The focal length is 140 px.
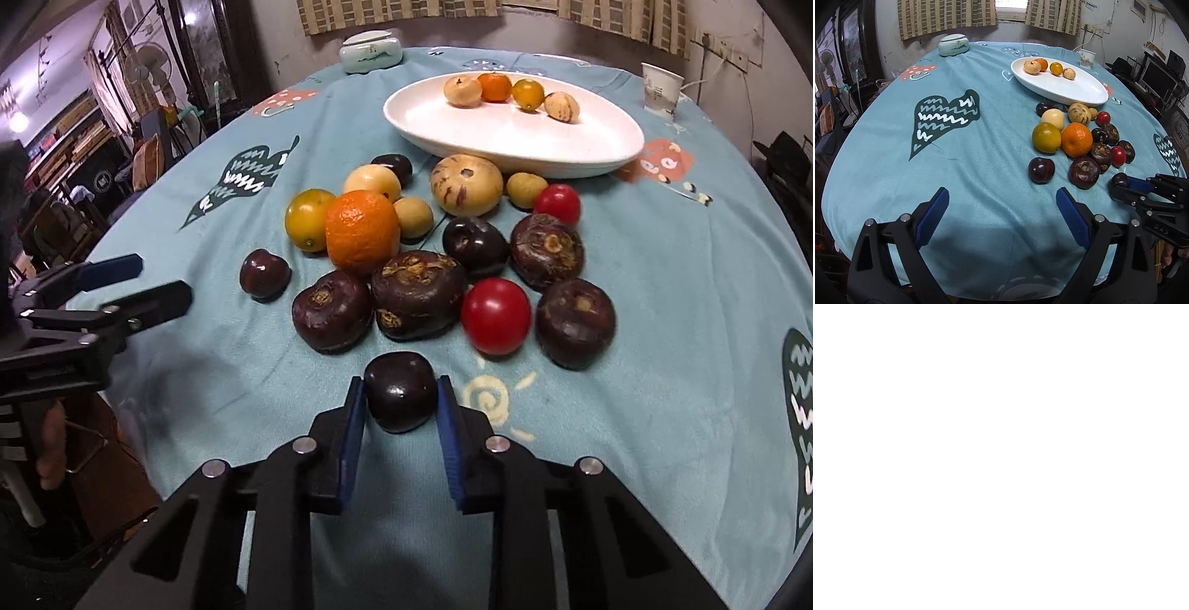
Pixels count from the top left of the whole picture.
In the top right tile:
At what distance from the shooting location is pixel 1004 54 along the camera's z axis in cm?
45.8

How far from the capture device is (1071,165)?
0.545 ft

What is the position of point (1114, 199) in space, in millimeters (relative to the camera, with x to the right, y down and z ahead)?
(153, 70, 142)

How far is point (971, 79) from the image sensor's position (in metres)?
0.314

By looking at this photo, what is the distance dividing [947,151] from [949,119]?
68mm

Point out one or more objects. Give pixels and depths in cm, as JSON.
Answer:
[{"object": "pale ceramic lidded jar", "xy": [953, 45], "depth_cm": 44.2}, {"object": "yellow-green citrus", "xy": [1046, 138], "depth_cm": 17.0}, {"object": "paper cup", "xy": [1086, 57], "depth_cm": 41.6}]

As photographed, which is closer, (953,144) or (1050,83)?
(953,144)

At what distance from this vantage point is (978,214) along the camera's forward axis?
5.29 inches

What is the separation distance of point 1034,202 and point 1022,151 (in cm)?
6.9

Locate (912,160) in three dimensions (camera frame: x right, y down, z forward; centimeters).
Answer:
(-12.5, 1.7, 17.3)

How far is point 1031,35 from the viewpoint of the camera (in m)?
0.916

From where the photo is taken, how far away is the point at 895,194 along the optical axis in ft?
0.454

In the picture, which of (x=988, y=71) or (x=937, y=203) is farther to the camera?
(x=988, y=71)

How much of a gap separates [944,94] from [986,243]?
0.928 feet

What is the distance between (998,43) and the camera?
59.2 centimetres

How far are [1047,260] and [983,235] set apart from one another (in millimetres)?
68

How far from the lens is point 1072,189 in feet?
0.507

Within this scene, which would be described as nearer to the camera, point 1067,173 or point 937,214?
point 937,214
